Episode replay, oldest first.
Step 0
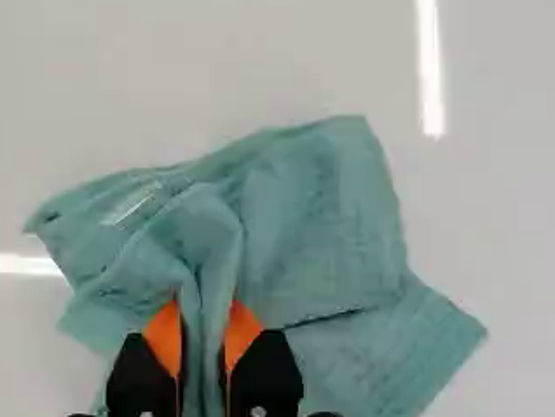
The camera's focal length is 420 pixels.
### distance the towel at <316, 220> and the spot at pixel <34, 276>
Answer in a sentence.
Measured in 3D, the distance from the towel at <316, 220> to the spot at pixel <34, 276> is 6.0 inches.

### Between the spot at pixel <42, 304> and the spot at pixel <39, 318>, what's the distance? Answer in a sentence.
The direct distance between the spot at pixel <42, 304> and the spot at pixel <39, 318> works out to 0.3 inches.

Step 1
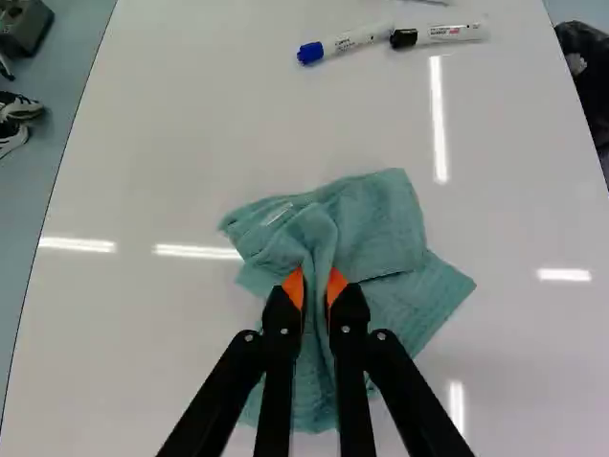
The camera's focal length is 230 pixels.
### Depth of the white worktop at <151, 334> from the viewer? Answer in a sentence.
Measured from the camera, the white worktop at <151, 334> is 8.3 inches away.

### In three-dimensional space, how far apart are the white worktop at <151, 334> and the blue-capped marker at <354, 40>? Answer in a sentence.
Taking depth into account, the white worktop at <151, 334> and the blue-capped marker at <354, 40> are 15.1 inches apart.

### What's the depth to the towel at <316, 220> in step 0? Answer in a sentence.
The estimated depth of the towel at <316, 220> in step 0 from the camera is 8.7 inches.

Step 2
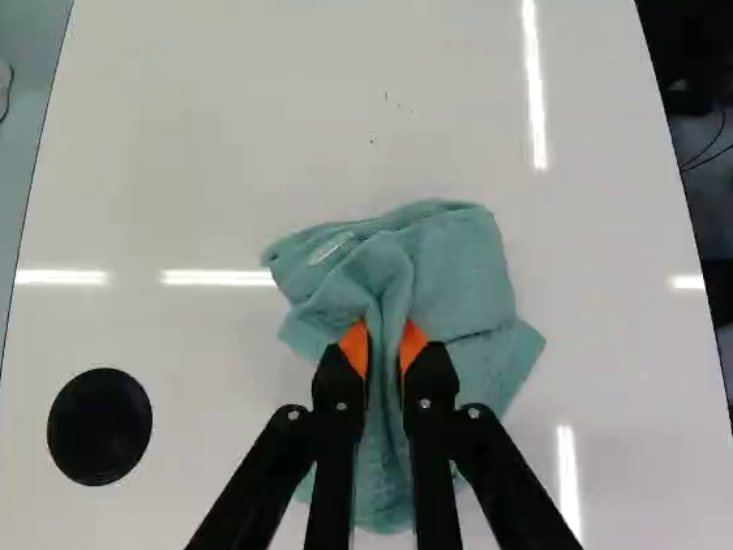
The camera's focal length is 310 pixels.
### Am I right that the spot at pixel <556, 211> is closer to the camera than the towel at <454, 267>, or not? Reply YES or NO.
NO

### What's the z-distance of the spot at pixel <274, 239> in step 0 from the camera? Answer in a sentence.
From the lens, the spot at pixel <274, 239> in step 0 is about 8.1 inches away.

